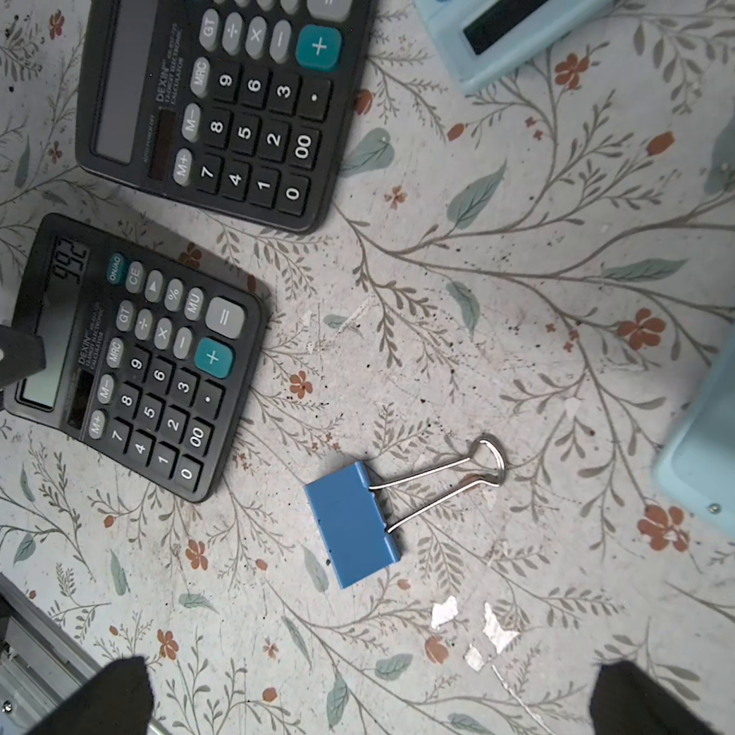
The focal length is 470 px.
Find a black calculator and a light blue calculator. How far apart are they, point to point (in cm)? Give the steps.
Black calculator: at (153, 332), depth ≈ 28.1 cm
Light blue calculator: at (488, 36), depth ≈ 18.3 cm
Gap in the image plane ≈ 19.7 cm
Depth gap = 28.1 - 18.3 = 9.8 cm
Distance = √(gap in the image plane² + depth gap²) = √(19.7² + 9.8²) = 22.0 cm
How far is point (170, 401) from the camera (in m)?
0.28
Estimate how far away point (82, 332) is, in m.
0.29
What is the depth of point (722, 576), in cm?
18.8
